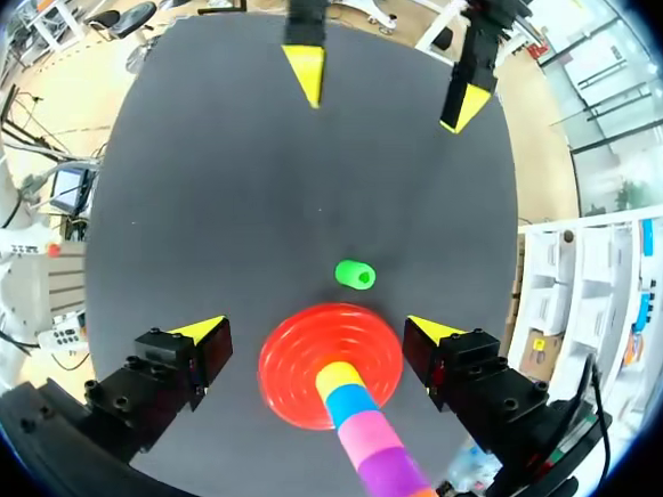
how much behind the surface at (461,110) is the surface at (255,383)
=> ~12.9 cm
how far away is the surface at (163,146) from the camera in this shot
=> ~22.4 cm
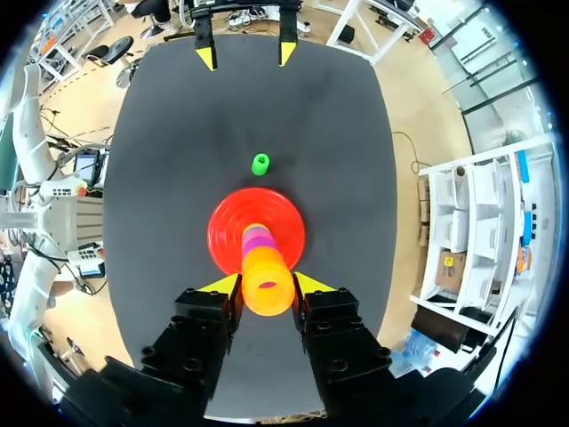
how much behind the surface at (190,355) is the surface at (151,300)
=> ~25.5 cm
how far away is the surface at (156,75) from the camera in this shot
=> ~31.4 cm
